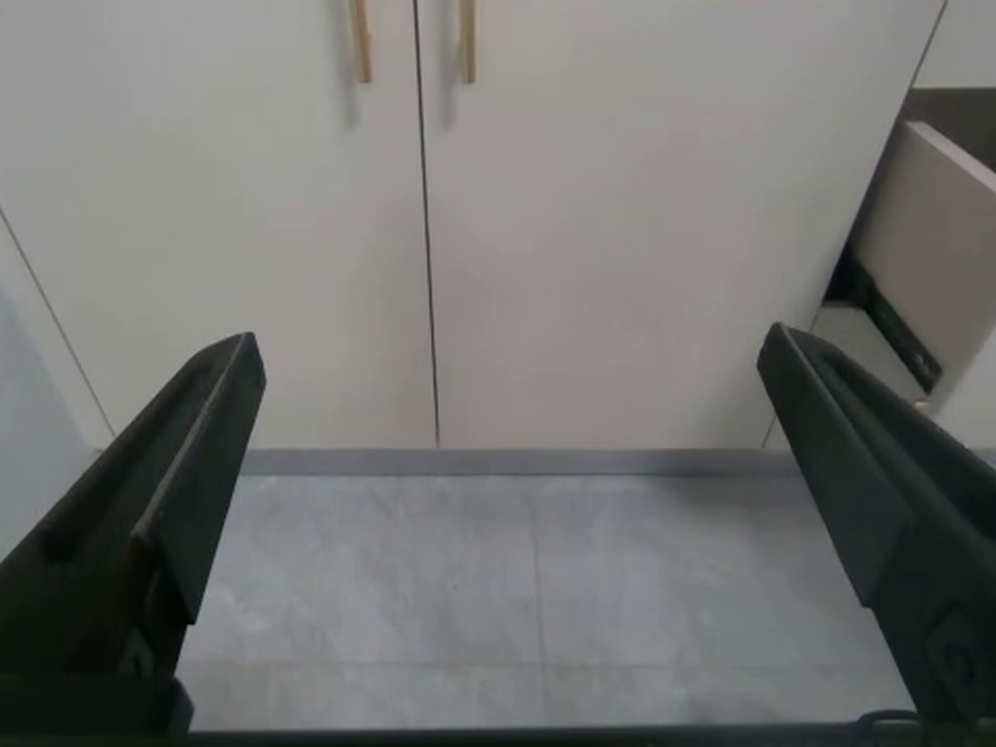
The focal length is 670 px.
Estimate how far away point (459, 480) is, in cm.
97.6
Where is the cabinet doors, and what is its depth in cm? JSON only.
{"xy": [635, 208], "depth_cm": 62.6}
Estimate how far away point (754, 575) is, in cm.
85.4
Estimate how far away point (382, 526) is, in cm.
92.4
